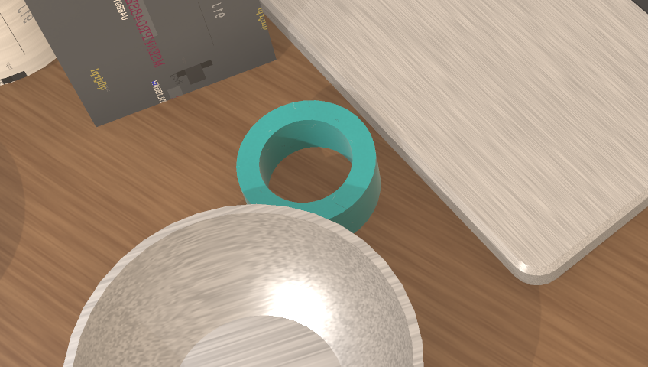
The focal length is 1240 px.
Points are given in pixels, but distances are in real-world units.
| distance from the point at x=175, y=278 to the point at x=34, y=135 | 9.5 centimeters |
| depth reading for the point at x=465, y=96 | 43.1 centimeters |
| d(the point at x=465, y=96, the point at x=503, y=318) | 7.9 centimeters |
